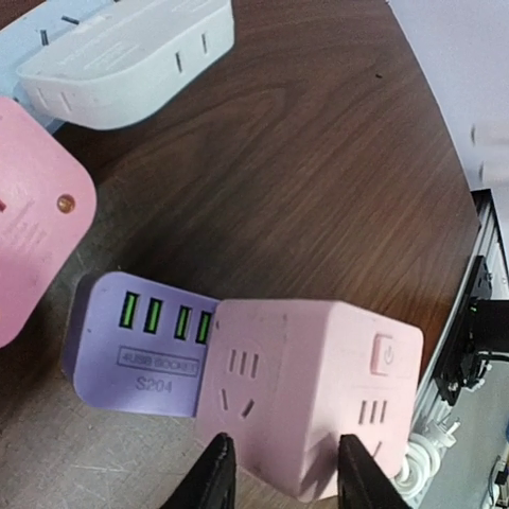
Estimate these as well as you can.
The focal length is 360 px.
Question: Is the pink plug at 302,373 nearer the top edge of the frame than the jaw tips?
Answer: Yes.

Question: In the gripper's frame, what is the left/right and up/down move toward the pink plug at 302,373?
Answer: 0.4 cm right; 2.1 cm up.

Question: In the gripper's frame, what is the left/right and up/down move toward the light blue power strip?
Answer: 10.0 cm left; 11.9 cm up.

